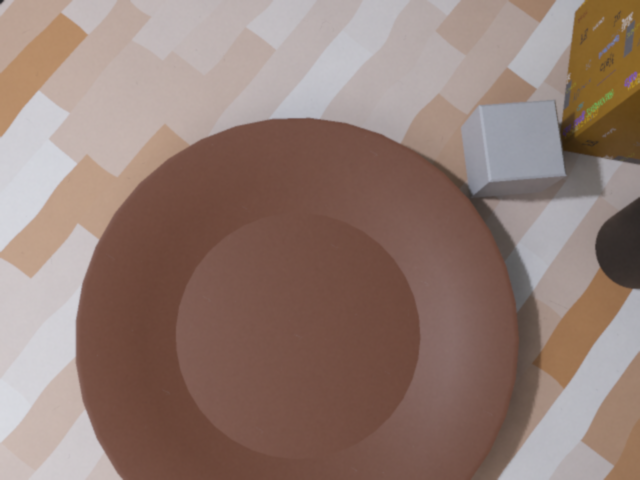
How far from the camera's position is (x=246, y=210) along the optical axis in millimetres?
474

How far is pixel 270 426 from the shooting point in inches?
18.01

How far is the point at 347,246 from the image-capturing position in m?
0.477

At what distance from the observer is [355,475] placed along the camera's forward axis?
0.451 meters

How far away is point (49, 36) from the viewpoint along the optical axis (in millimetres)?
489

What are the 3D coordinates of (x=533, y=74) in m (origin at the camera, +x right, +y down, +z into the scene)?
(0.135, -0.104, 0.506)

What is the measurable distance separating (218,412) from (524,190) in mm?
223

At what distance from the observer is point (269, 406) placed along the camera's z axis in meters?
0.459

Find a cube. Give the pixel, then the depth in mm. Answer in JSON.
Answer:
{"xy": [513, 148], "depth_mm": 451}

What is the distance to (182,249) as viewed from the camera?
46.6 cm

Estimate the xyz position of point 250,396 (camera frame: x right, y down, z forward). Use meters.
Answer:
(-0.040, 0.089, 0.459)

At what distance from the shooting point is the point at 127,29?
1.619ft

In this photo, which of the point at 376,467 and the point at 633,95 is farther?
the point at 376,467

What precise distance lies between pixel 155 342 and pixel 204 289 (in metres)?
0.041

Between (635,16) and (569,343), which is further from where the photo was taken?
(569,343)

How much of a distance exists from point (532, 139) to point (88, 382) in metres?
0.280

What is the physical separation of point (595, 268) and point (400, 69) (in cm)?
17.1
